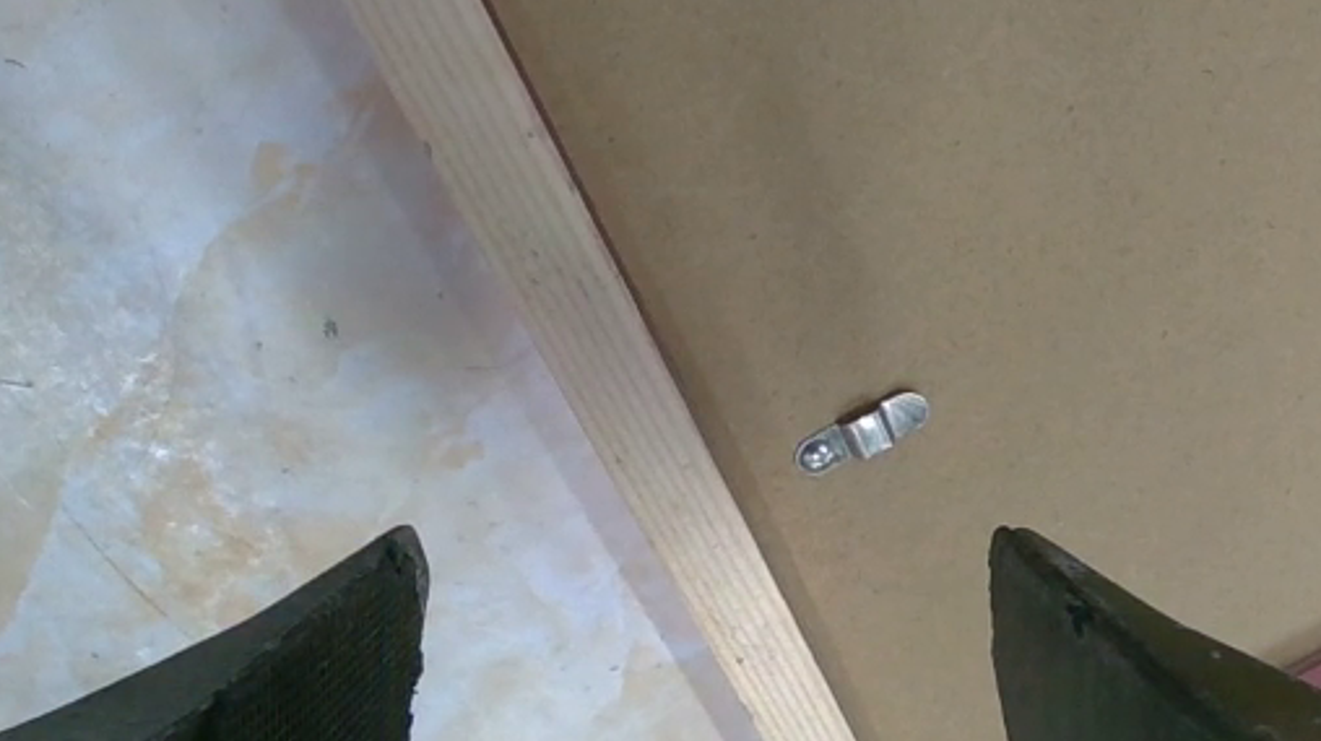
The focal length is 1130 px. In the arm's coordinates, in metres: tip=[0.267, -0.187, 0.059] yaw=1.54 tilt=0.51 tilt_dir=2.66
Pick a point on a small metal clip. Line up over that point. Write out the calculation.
Small metal clip: pixel (864, 432)
Going straight down, the gripper lands at: (660, 453)
Error right in the picture ≈ 0.038 m
Error up in the picture ≈ -0.005 m
Picture right, in the arm's axes = (cos(yaw), sin(yaw)) = (cos(1.54), sin(1.54)) = (0.031, 1.000)
Picture up, in the arm's axes = (-sin(yaw), cos(yaw)) = (-1.000, 0.031)
Move = error right · picture right + error up · picture up = 0.038 · (0.031, 1.000) + (-0.005) · (-1.000, 0.031) = (0.006, 0.038) m
New position = tip + move = (0.267, -0.187) + (0.006, 0.038) = (0.273, -0.149) m
Length of the move = √(0.006² + 0.038²) = 0.038 m
Lined up before moving (within 0.02 m)? 0.038 ≥ 0.02, so no
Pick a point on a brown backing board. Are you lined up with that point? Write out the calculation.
Brown backing board: pixel (1200, 126)
Going straight down, the gripper lands at: (660, 453)
Error right in the picture ≈ 0.097 m
Error up in the picture ≈ 0.047 m
Picture right, in the arm's axes = (cos(yaw), sin(yaw)) = (cos(1.54), sin(1.54)) = (0.031, 1.000)
Picture up, in the arm's axes = (-sin(yaw), cos(yaw)) = (-1.000, 0.031)
Move = error right · picture right + error up · picture up = 0.097 · (0.031, 1.000) + 0.047 · (-1.000, 0.031) = (-0.044, 0.098) m
New position = tip + move = (0.267, -0.187) + (-0.044, 0.098) = (0.223, -0.089) m
Length of the move = √((-0.044)² + 0.098²) = 0.107 m
Lined up (within 0.02 m)? 0.107 ≥ 0.02, so no
